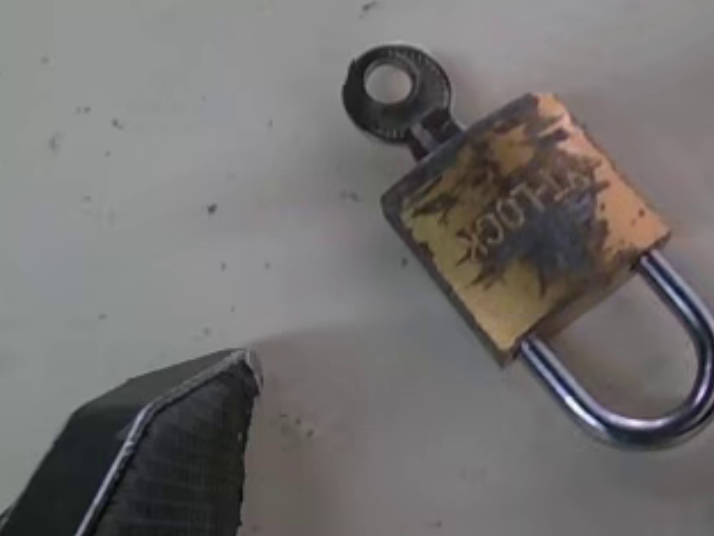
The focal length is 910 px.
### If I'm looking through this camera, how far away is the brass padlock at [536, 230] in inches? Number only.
3.8

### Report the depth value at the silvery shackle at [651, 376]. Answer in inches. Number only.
3.9

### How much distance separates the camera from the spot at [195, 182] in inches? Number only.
4.6

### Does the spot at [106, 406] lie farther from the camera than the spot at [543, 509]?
no

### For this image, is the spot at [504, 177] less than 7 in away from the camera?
yes

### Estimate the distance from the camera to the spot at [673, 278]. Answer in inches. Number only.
3.8

